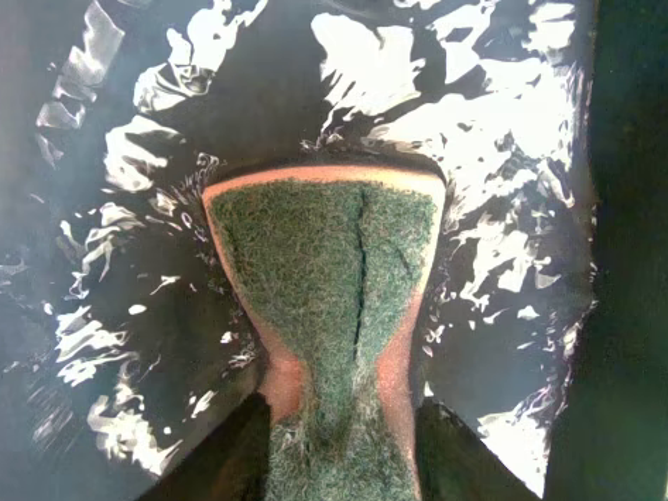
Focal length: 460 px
In the wrist camera, up or down from the end effector centerline, how far is the sponge?
A: 0.04 m up B: 0.04 m down
A: 0.04 m up
What distance separates the sponge from the camera?
A: 0.02 m B: 0.17 m C: 0.04 m D: 0.08 m
D: 0.08 m
